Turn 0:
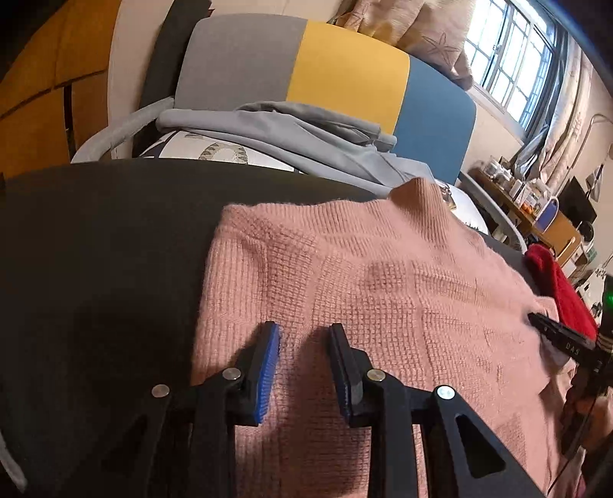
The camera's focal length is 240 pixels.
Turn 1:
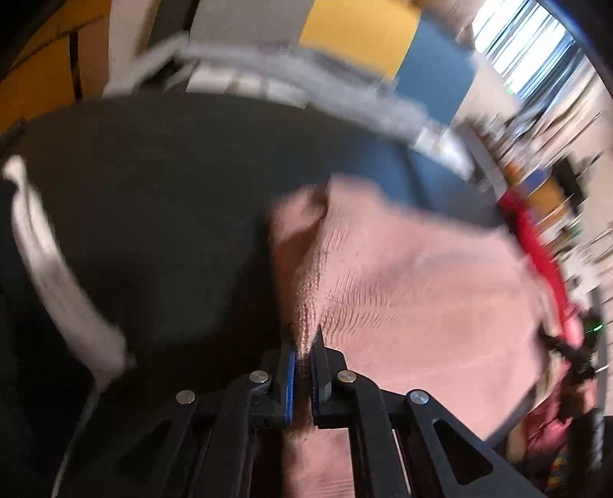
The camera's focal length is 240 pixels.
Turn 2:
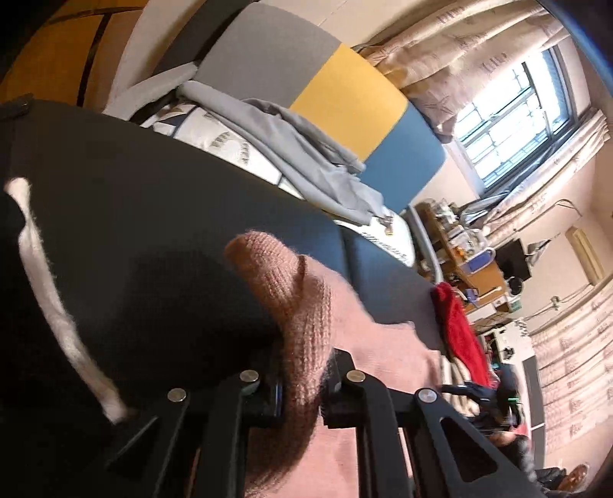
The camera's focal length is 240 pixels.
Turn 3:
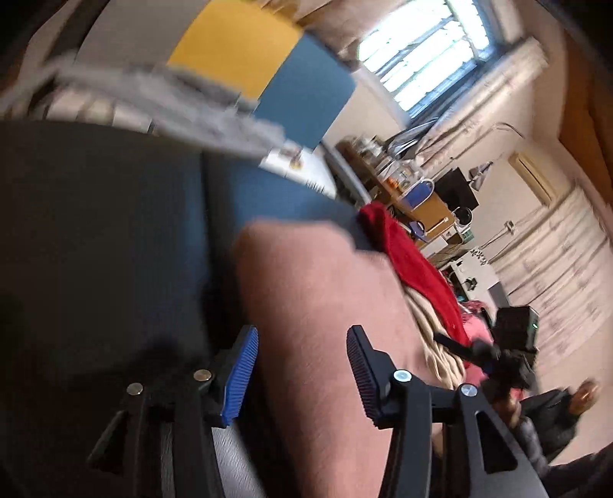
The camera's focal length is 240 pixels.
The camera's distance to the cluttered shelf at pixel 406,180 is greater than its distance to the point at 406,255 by 88.1 cm.
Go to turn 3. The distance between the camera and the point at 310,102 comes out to 78.9 cm.
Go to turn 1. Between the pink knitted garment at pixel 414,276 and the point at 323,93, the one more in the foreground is the pink knitted garment at pixel 414,276.
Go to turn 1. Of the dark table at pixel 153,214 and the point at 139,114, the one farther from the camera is the point at 139,114.
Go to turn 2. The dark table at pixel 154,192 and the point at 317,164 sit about 59.4 cm from each other.
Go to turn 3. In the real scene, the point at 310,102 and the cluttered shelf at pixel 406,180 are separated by 90.4 cm, point to point.
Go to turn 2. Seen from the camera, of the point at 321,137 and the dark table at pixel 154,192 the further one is the point at 321,137.
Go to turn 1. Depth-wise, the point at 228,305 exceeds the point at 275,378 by 6.9 cm.
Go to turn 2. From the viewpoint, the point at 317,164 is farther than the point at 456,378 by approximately 25.6 cm.
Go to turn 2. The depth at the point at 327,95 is 67.7 cm.
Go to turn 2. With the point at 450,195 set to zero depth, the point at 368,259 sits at -87.6 cm.
